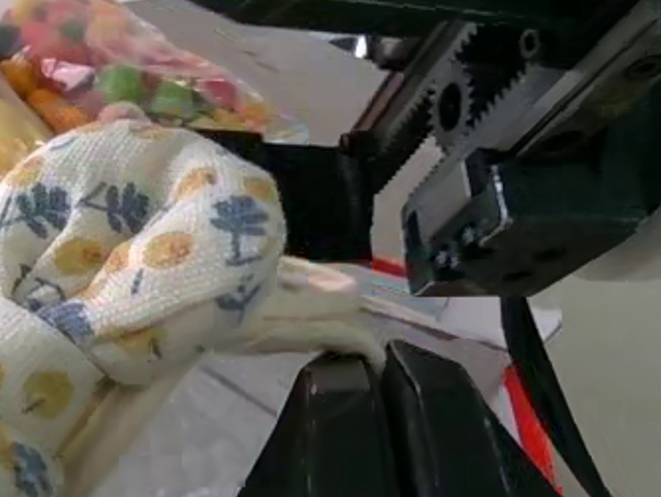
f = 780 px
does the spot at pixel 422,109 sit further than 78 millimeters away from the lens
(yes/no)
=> Yes.
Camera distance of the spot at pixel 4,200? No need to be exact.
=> Approximately 77 millimeters.
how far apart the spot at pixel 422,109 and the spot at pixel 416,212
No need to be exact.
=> Approximately 20 millimeters.
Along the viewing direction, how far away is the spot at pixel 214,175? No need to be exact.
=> Approximately 79 millimeters.
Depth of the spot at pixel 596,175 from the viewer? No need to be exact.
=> Approximately 124 millimeters.
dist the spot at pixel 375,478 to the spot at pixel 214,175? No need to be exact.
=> Approximately 34 millimeters.
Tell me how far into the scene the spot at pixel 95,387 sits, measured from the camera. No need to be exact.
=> Approximately 71 millimeters.
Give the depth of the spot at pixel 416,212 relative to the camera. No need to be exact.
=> Approximately 145 millimeters.
